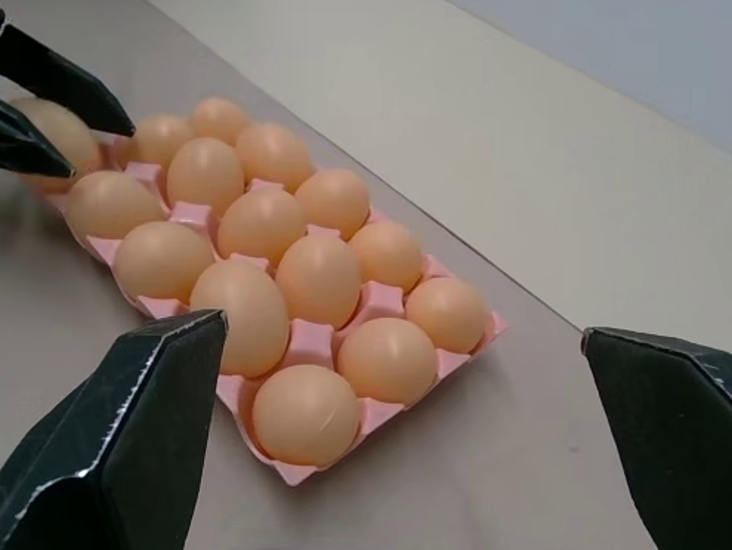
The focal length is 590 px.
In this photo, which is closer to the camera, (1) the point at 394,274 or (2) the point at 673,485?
(2) the point at 673,485

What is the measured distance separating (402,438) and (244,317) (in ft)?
0.286

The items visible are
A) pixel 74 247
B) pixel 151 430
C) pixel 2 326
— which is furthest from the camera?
pixel 74 247

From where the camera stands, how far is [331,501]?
0.222 m

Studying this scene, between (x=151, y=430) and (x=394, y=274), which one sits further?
(x=394, y=274)

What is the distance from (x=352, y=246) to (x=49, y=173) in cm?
13.9

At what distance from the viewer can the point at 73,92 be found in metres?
0.309

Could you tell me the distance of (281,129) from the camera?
0.345 metres

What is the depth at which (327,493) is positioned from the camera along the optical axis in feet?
0.741

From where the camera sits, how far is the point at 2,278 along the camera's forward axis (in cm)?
27.8

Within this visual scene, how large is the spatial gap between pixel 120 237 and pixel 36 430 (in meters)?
0.225

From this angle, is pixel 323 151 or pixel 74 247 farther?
pixel 323 151

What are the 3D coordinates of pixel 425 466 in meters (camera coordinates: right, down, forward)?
(0.025, 0.080, 0.242)

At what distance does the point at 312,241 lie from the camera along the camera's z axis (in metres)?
0.271

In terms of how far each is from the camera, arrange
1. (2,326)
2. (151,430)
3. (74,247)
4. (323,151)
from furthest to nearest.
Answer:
(323,151), (74,247), (2,326), (151,430)

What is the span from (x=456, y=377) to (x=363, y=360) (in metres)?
0.068

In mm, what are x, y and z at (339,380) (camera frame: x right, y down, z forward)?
(-10, 40, 220)

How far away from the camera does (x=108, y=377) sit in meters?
0.067

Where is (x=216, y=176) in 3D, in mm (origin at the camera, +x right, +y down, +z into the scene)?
(-77, -51, 305)

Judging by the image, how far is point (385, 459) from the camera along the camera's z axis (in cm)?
24.2

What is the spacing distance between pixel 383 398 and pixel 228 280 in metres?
0.079

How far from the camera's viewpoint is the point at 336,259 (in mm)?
264

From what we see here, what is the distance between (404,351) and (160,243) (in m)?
0.114
